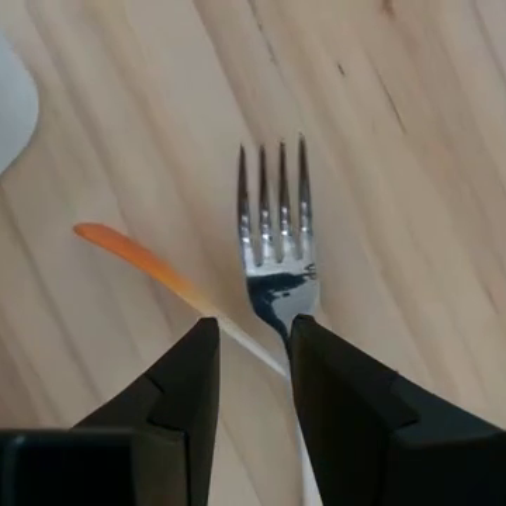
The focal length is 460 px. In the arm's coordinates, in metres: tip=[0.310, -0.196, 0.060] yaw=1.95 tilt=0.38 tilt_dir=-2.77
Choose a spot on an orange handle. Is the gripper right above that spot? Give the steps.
Orange handle: pixel (138, 256)
Where the gripper would land: (245, 307)
Offset right in the image ≈ -0.039 m
Offset up in the image ≈ 0.020 m
Image right, in the arm's axes = (cos(yaw), sin(yaw)) = (cos(1.95), sin(1.95)) = (-0.370, 0.929)
Image up, in the arm's axes = (-sin(yaw), cos(yaw)) = (-0.929, -0.370)
Move = offset right × image right + offset up × image up = -0.039 × (-0.370, 0.929) + 0.020 × (-0.929, -0.370) = (-0.004, -0.044) m
Goal = tip + move = (0.310, -0.196) + (-0.004, -0.044) = (0.306, -0.240) m
Length of the move = √((-0.004)² + (-0.044)²) = 0.044 m
Lined up (within 0.02 m)? 0.044 ≥ 0.02, so no
